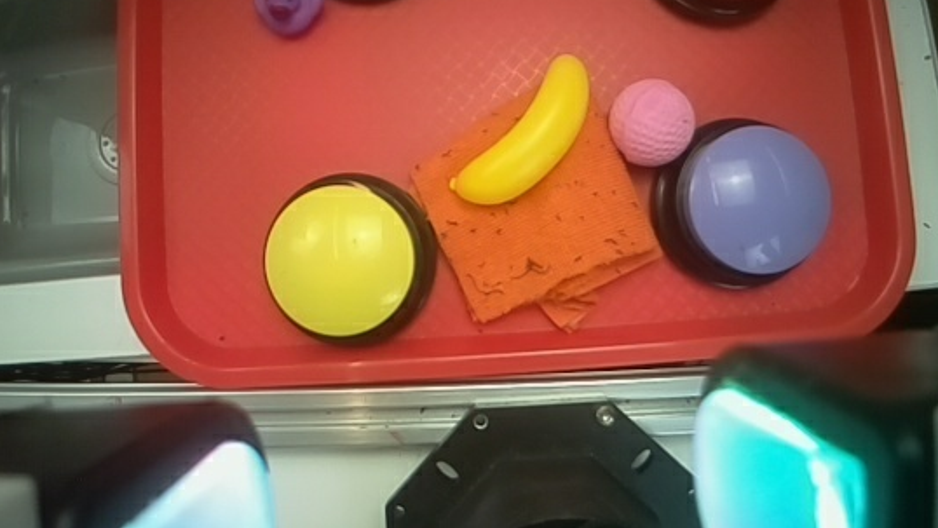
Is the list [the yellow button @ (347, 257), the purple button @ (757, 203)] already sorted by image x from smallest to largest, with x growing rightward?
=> yes
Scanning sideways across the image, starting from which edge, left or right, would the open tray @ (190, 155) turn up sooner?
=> left
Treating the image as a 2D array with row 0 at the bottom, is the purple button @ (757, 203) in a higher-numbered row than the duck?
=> no
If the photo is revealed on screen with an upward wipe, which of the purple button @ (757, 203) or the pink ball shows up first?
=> the purple button
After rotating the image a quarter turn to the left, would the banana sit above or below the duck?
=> above
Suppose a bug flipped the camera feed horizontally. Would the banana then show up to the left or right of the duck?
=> left
